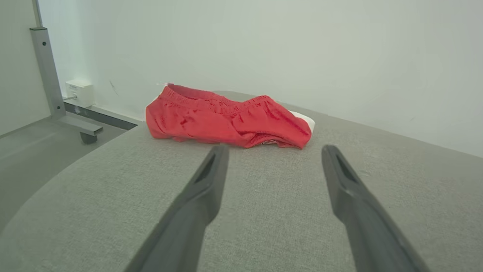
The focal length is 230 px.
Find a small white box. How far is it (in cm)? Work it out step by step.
Pixel: (79, 88)
Opposite edges: (79, 80), (81, 106)
Apparent size = √((81 - 79)² + (106 - 80)²) = 26 px
Actual size ≈ 10.2 cm
Depth = focal length · actual size / apparent size = 230 · 10.2 / 26 = 90.2 cm
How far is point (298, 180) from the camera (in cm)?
30.5
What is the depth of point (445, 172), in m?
0.381
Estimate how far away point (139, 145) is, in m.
0.335
